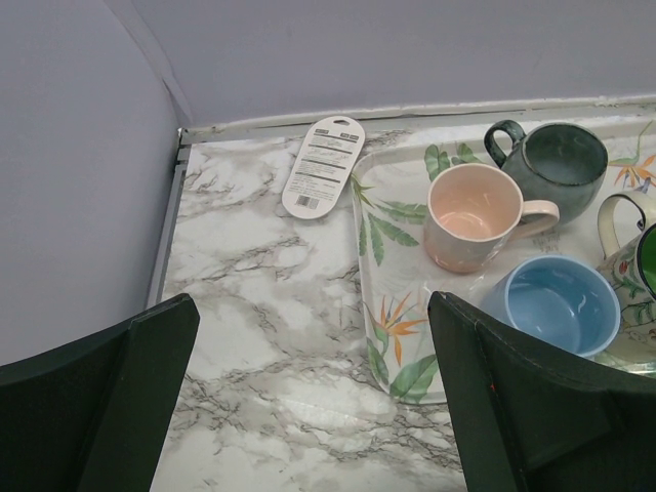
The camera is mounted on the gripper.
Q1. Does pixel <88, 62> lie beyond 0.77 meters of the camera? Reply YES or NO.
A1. NO

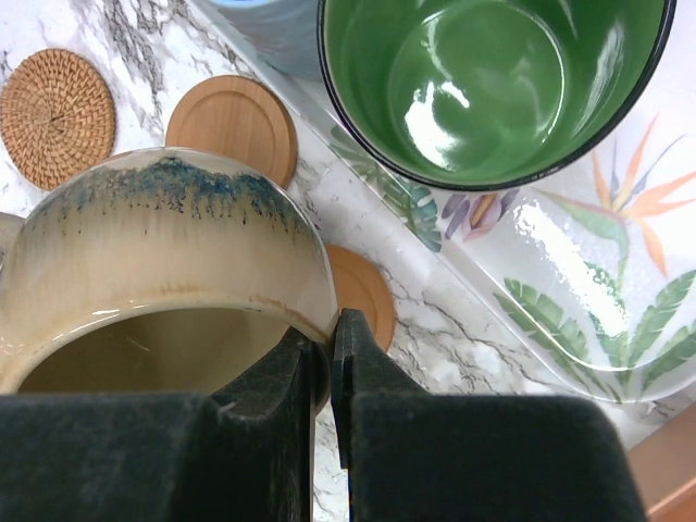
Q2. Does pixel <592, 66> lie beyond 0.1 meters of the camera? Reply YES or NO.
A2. YES

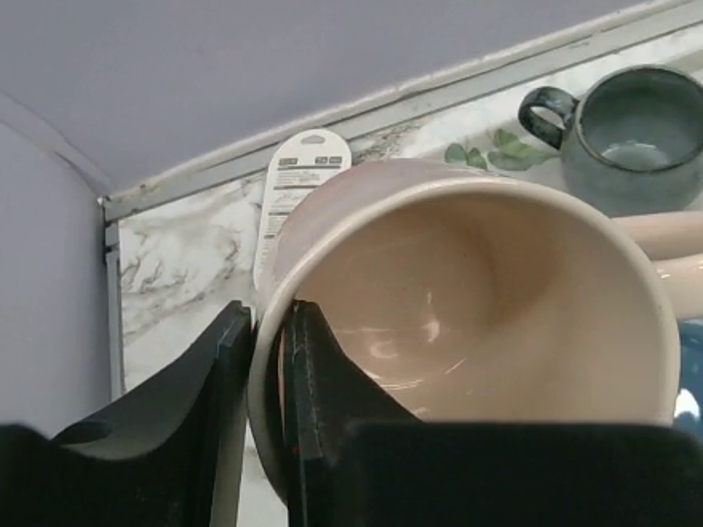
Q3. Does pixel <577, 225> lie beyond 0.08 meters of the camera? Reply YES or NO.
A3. YES

